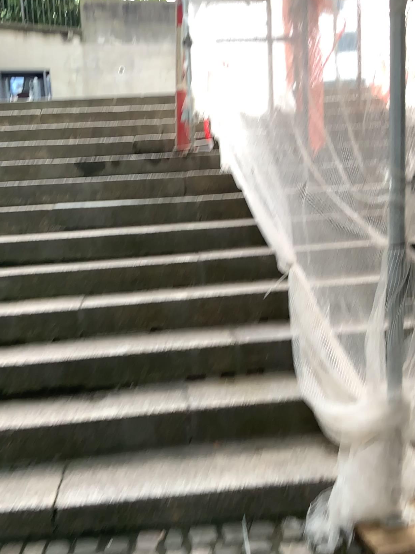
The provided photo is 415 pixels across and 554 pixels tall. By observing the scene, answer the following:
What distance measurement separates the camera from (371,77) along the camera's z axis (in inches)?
71.6

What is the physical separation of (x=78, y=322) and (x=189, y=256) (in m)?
0.81

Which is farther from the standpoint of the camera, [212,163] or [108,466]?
[212,163]

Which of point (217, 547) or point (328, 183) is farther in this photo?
point (328, 183)

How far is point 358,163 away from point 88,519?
1653 mm

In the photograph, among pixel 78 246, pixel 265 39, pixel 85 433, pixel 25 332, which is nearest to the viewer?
pixel 85 433

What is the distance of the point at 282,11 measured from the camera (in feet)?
9.32

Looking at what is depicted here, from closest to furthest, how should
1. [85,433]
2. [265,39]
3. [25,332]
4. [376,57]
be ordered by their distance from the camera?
1. [376,57]
2. [85,433]
3. [25,332]
4. [265,39]

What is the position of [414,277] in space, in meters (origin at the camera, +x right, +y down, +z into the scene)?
(0.66, 0.00, 1.73)

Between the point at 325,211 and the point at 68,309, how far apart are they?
1.46 meters

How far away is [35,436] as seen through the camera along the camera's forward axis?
226 centimetres

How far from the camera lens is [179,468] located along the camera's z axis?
2.08 metres

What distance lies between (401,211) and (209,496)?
3.99ft

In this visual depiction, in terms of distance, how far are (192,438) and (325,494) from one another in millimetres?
611

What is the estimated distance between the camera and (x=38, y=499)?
6.35 ft

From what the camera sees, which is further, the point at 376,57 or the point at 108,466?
the point at 108,466

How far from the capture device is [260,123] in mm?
3280

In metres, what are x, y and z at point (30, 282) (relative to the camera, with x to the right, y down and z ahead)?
(-1.04, 0.03, 3.13)

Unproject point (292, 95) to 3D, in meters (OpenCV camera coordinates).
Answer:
(0.46, -0.98, 2.93)

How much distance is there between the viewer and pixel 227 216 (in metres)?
3.71

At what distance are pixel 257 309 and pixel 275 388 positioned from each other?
0.55 metres

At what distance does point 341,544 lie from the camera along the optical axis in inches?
71.5

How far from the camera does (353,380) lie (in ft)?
7.37
